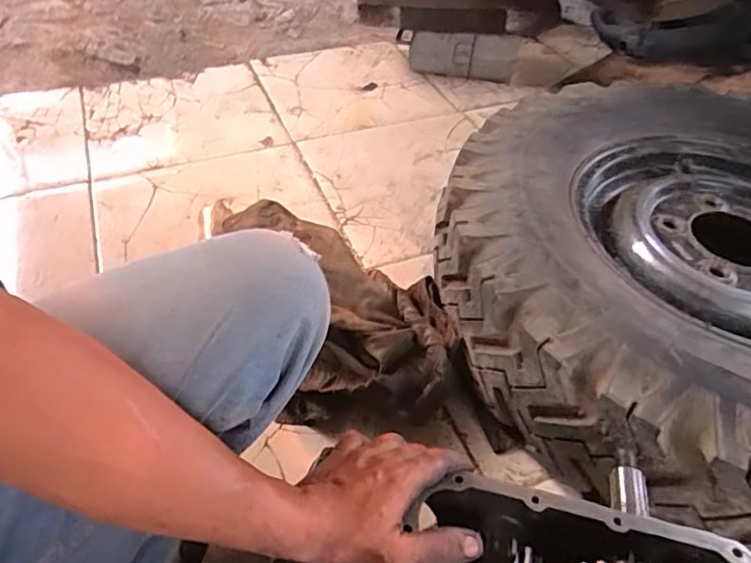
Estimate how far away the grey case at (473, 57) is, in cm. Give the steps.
Endpoints: (408, 49), (517, 61)
Physical size ≈ 26.6 cm
Apparent size = sqrt((517 - 408)^2 + (61 - 49)^2) = 110 px
Focal length ≈ 570 px
Distance = focal length * physical size / apparent size = 570 * 26.6 / 110 = 137.8 cm
